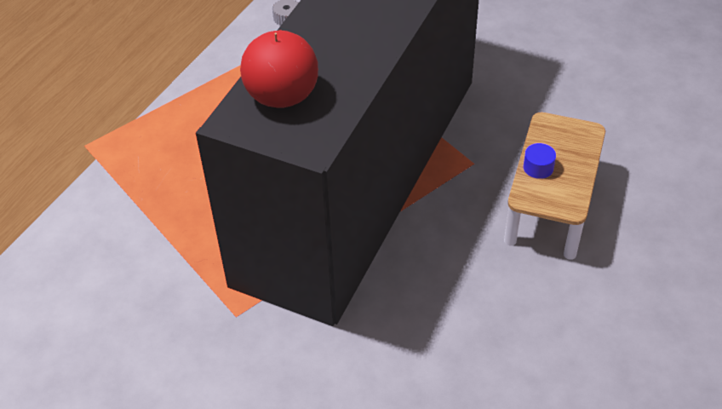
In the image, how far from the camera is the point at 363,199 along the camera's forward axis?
1169 millimetres

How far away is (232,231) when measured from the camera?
45.95 inches

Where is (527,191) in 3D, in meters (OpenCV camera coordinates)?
(0.213, -0.017, 1.253)

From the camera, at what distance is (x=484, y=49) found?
1.571m

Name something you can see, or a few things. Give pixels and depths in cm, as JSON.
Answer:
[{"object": "cylinder", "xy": [539, 160], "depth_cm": 125.1}]

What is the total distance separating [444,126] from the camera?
4.726 feet

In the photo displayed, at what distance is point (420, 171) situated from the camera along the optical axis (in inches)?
54.54

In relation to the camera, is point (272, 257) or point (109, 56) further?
point (109, 56)

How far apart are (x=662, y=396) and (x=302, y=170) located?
50.8cm

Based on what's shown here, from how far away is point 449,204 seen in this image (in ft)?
4.453

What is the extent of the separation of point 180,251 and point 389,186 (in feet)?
0.968

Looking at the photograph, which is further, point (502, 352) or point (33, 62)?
point (33, 62)

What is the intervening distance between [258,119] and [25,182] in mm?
1420

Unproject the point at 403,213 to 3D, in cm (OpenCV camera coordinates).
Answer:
(5.9, 1.2, 134.8)

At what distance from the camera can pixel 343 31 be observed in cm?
116.6

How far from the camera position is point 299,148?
104.0 cm

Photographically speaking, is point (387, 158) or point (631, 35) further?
point (631, 35)

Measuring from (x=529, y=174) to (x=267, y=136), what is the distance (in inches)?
15.15
